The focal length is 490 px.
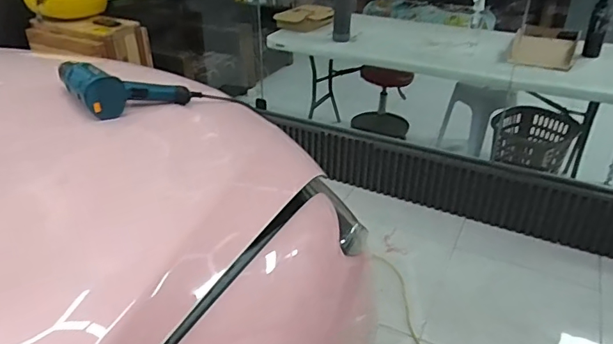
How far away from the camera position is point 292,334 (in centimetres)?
97.4

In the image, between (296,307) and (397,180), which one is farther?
(397,180)

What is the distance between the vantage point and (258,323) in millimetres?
983

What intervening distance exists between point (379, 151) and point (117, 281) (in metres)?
2.178

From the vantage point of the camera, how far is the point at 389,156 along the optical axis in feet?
8.835

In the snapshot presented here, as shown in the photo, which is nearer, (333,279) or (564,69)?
(333,279)

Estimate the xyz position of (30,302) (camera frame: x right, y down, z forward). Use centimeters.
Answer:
(-33.9, 16.0, 59.8)

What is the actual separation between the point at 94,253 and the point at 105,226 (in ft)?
0.179

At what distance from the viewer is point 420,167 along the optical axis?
2.599m

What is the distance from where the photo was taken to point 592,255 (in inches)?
88.42

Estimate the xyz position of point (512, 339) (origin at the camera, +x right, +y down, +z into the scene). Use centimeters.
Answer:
(75.8, 61.7, 178.3)

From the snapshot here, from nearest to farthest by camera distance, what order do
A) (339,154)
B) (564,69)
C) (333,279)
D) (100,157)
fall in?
(100,157) → (333,279) → (564,69) → (339,154)

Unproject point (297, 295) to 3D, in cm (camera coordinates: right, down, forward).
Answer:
(-1.8, 25.0, 97.9)

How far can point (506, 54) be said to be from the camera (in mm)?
2606

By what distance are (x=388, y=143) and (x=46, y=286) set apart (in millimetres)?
2249

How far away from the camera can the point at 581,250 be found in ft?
7.521

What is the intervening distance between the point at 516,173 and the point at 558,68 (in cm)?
60.2

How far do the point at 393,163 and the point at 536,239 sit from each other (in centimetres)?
81.7

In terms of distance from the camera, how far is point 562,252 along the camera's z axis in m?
2.344

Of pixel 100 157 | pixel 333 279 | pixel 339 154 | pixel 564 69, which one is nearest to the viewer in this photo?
pixel 100 157

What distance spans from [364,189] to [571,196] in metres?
1.084

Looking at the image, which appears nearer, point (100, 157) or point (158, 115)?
point (100, 157)

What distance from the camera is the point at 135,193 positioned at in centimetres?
83.9
